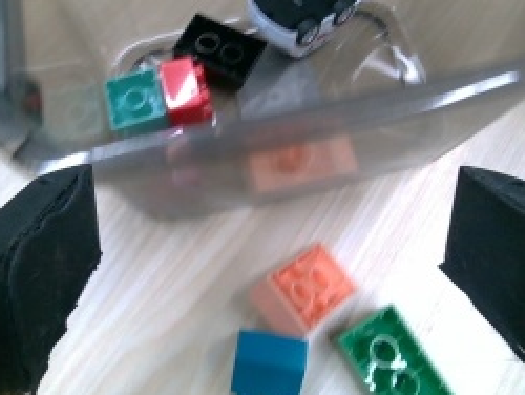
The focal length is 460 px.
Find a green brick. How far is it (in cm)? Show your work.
Location: (410, 393)
Edge pixels: (367, 387), (421, 351)
Span in pixels = sqrt((421 - 367)^2 + (387 - 351)^2) = 65 px
Actual span ≈ 3.1 cm
Distance = focal length * actual span / span in pixels = 460 * 3.1 / 65 = 21.9 cm
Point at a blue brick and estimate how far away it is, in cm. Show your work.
Location: (271, 356)
Edge pixels: (233, 367), (304, 378)
Span in pixels = sqrt((304 - 233)^2 + (378 - 367)^2) = 72 px
Actual span ≈ 3.2 cm
Distance = focal length * actual span / span in pixels = 460 * 3.2 / 72 = 20.4 cm
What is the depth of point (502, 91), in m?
0.140
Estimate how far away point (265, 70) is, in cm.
29.0
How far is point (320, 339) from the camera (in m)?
0.235
